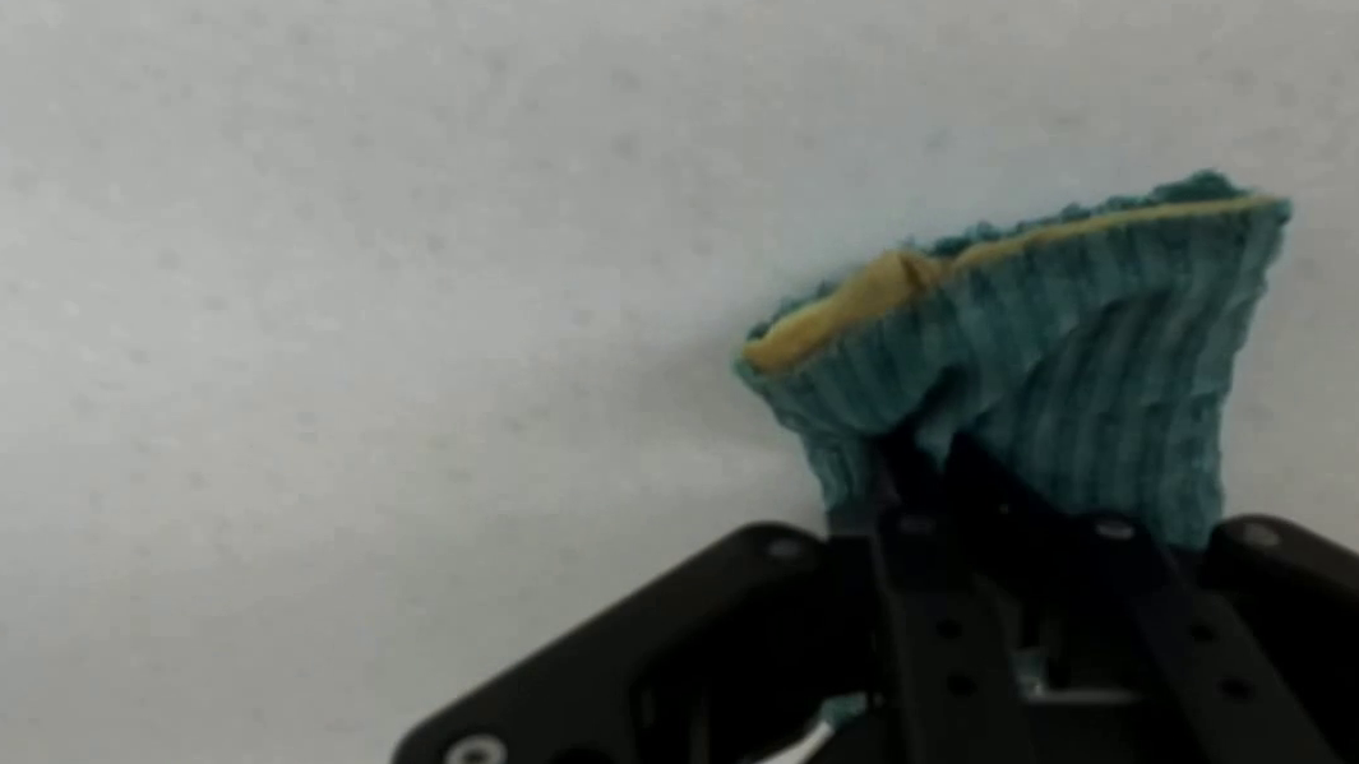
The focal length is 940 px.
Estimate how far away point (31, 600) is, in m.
0.209
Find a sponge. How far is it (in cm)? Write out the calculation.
Pixel: (1038, 334)
Edge pixels: (778, 312), (1232, 363)
Span in pixels = sqrt((1232 - 778)^2 + (363 - 312)^2) = 457 px
Physical span ≈ 7.1 cm
Distance from the camera = focal length * physical span / span in pixels = 940 * 7.1 / 457 = 14.6 cm
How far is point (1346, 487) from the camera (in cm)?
17.8
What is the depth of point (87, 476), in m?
0.189
